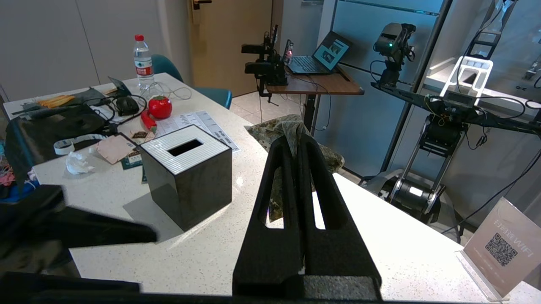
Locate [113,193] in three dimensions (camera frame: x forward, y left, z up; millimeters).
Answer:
(651, 381, -103)

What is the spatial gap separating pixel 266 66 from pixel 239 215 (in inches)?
37.86

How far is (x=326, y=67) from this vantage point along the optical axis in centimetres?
153.9

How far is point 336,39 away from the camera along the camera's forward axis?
1.566m

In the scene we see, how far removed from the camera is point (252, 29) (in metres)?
2.978

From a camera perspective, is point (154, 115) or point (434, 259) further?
point (154, 115)

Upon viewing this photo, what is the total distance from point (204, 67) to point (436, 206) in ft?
7.713

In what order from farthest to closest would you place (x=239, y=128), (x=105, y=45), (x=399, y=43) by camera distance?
(x=105, y=45), (x=399, y=43), (x=239, y=128)

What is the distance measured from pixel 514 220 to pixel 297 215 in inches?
21.58

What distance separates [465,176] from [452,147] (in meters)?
0.420

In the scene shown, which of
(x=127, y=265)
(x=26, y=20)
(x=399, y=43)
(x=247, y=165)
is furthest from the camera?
(x=26, y=20)

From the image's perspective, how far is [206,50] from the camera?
2.688m

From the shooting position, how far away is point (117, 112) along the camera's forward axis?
3.211 ft

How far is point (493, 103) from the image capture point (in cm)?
117.2

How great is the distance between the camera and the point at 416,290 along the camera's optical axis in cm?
47.9

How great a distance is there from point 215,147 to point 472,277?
0.560 meters

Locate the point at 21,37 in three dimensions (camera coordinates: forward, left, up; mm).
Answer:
(1691, 1557, 709)

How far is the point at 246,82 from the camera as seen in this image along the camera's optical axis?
10.539 feet

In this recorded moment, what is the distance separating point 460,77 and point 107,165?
1390 mm

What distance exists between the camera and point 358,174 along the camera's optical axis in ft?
6.219

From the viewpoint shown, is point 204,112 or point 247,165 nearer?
point 247,165

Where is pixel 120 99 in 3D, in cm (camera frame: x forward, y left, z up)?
(100.4, 56.1, 19.3)

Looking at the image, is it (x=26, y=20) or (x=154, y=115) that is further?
(x=26, y=20)
